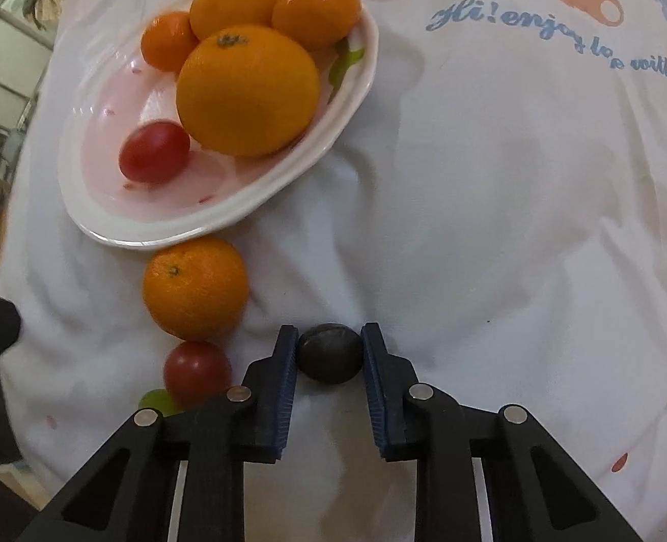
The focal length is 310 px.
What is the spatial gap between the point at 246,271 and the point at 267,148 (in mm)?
50

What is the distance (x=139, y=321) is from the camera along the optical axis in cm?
13.4

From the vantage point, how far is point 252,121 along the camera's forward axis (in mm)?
103

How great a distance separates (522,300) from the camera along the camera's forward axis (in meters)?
0.097

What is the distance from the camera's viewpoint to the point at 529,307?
97 mm

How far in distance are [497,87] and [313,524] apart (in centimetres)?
19.7

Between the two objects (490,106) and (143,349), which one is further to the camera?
(143,349)

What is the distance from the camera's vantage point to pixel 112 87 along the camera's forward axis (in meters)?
0.150

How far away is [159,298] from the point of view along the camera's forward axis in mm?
104

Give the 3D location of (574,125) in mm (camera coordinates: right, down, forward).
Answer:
(106, -62, 96)

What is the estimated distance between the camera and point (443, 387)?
99mm

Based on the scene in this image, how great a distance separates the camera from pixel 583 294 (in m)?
0.093

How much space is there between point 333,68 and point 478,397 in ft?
0.491

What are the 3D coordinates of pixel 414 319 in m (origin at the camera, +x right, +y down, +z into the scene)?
(0.029, 0.017, 0.107)

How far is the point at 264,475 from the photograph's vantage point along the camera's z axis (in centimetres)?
10.9

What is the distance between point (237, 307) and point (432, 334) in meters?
0.073

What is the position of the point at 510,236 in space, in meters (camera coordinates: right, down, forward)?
(0.063, -0.012, 0.099)

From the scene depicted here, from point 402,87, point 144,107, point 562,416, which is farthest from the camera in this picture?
point 144,107

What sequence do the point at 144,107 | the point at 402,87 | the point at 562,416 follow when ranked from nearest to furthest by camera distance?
1. the point at 562,416
2. the point at 402,87
3. the point at 144,107

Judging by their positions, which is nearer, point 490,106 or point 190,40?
point 490,106

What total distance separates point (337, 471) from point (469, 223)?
105 millimetres

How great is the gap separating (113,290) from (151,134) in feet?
0.274

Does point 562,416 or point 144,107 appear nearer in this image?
point 562,416
